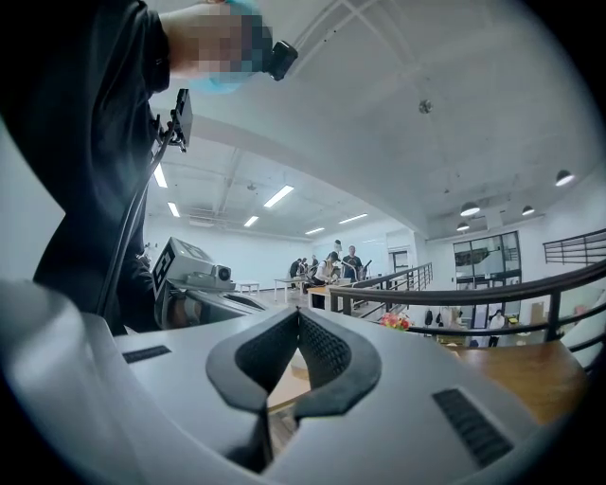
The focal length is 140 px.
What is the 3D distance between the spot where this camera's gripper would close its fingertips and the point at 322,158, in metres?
1.568

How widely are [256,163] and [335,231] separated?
471.5 cm

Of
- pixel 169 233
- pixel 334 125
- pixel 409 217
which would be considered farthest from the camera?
pixel 169 233

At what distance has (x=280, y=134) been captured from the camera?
3.603 ft

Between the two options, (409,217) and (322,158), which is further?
(409,217)

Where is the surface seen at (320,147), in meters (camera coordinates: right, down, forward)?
(0.207, -1.003, 1.390)

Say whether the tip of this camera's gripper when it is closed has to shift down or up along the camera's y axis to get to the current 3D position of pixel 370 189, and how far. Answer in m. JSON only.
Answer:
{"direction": "up", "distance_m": 0.781}

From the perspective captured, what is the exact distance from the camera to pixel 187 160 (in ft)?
8.139

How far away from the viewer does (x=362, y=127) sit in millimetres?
2053

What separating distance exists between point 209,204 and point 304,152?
16.827 feet

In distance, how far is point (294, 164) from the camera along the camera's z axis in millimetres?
1357

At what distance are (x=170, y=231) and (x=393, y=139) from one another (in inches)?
310.52

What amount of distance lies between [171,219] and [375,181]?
23.790 feet

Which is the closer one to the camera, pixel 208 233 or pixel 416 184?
pixel 416 184

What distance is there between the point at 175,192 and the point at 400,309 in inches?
279.18

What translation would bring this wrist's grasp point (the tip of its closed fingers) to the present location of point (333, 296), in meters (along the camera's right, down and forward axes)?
(0.310, 0.478, 1.166)

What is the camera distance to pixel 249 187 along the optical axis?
115.82 inches

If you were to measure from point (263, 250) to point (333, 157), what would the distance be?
19.671ft

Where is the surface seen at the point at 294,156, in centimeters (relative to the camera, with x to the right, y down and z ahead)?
(-7.0, -78.4, 124.3)

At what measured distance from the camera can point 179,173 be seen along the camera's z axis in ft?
9.549

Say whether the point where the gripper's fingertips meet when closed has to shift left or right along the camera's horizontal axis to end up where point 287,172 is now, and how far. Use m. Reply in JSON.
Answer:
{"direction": "left", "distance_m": 0.361}

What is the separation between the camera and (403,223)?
3303 mm

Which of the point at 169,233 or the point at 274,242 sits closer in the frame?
the point at 169,233

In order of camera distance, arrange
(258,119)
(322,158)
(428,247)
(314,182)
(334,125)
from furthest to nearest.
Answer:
(428,247) > (314,182) > (334,125) > (322,158) > (258,119)

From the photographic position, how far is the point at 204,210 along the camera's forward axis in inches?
204.92

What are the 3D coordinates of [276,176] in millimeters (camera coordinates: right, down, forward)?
(-692, -1712, 3675)

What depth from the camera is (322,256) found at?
7.037m
